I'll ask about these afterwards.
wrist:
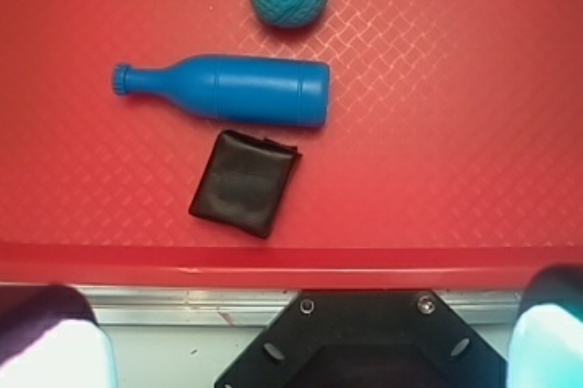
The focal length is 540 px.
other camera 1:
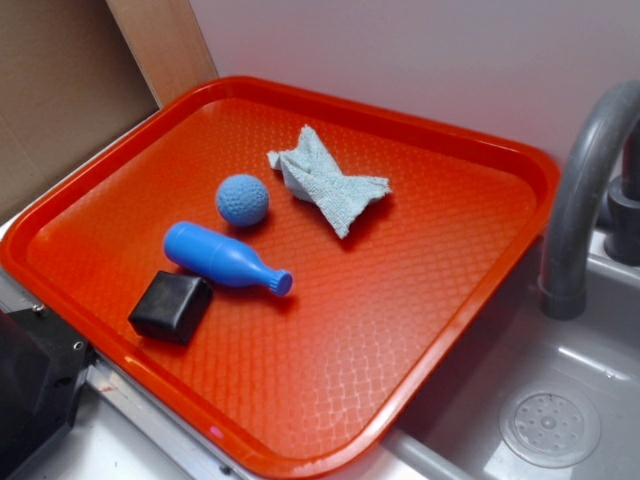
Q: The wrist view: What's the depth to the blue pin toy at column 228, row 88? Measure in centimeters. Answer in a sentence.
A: The camera is 26.6 cm from the blue pin toy at column 228, row 88.
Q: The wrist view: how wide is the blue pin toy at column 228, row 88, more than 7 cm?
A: no
